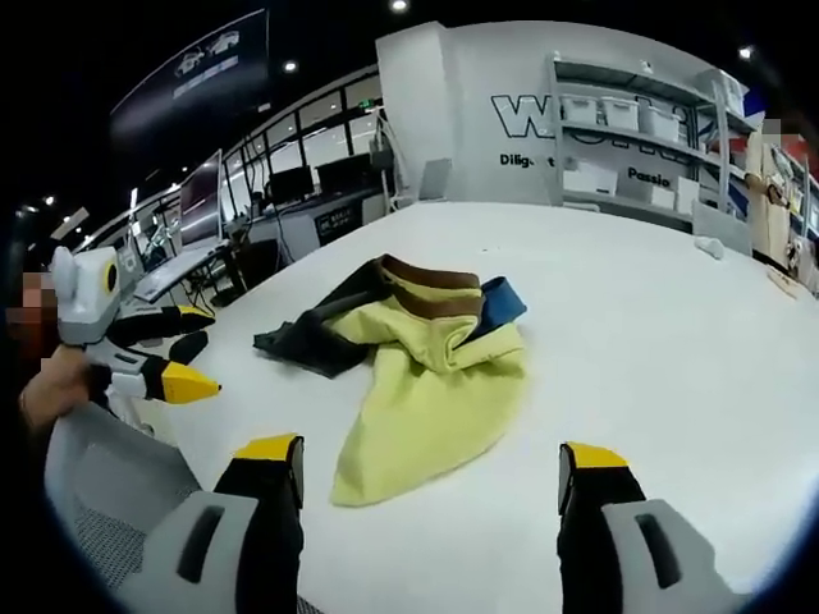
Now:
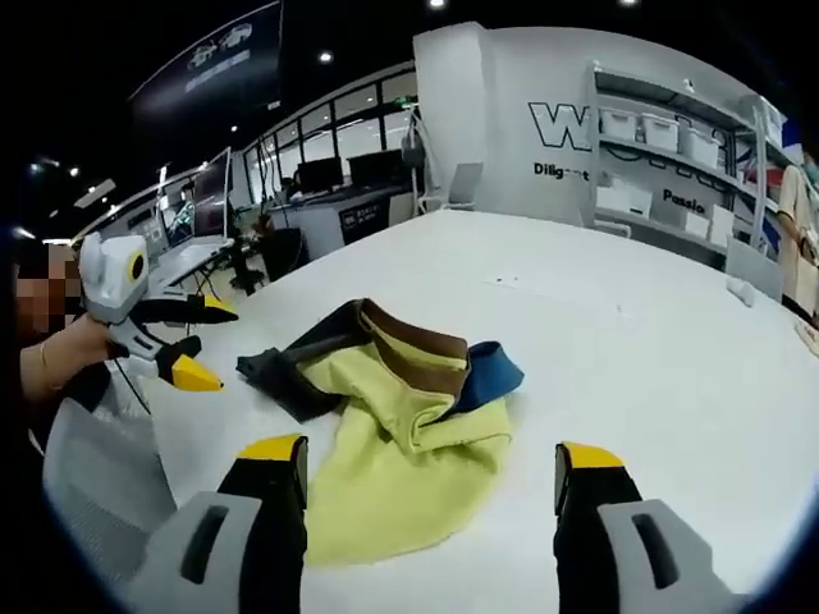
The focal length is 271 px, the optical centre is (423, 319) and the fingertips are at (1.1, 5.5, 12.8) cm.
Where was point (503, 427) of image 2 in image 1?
[520, 343]
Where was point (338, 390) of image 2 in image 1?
[368, 338]
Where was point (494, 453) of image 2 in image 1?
[518, 363]
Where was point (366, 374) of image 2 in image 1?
[394, 317]
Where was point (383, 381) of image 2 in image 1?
[410, 322]
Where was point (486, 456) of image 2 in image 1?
[511, 367]
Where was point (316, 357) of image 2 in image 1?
[341, 313]
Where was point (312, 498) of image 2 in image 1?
[359, 436]
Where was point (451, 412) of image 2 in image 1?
[474, 335]
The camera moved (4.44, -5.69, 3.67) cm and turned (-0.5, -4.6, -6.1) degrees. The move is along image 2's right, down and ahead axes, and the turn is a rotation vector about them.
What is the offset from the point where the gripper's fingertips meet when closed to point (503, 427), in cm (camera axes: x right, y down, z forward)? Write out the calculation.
Match in image 1: (520, 343)
Lens distortion: too large to triangulate
Estimated depth ≈ 20.5 cm
Right of the camera ≈ 6.6 cm
Down from the camera ≈ 9.0 cm
From the fingertips = (right, down, depth) - fingertips = (6.6, 9.0, 20.5) - (1.1, 5.5, 12.8) = (5.5, 3.5, 7.7) cm
Would the fingertips close on that exact spot? no
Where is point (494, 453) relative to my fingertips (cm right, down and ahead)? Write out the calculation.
Match in image 1: (518, 363)
Lens distortion: too large to triangulate
Estimated depth ≈ 18.7 cm
Right of the camera ≈ 5.5 cm
Down from the camera ≈ 10.4 cm
From the fingertips = (right, down, depth) - fingertips = (5.5, 10.4, 18.7) - (1.1, 5.5, 12.8) = (4.4, 4.9, 5.9) cm
Would the fingertips close on that exact spot? no
